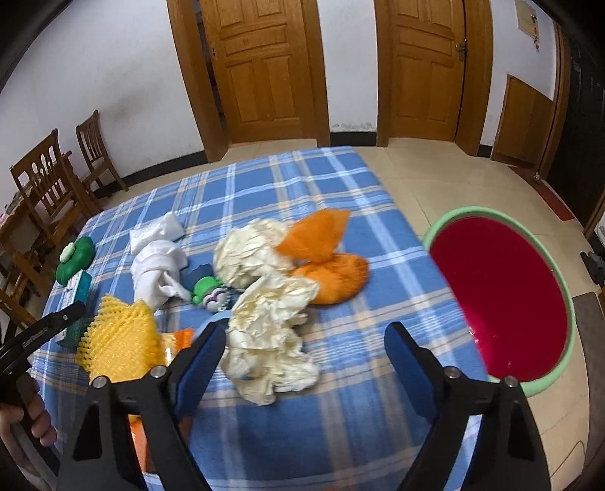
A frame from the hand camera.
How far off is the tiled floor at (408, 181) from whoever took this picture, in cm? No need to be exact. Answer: 124 cm
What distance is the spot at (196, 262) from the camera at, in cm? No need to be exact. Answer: 22 cm
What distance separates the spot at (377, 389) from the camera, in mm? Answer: 127 mm
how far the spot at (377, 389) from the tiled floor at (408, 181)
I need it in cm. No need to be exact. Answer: 138 cm
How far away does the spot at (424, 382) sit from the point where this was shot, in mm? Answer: 66 mm
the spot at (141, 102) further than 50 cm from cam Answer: yes
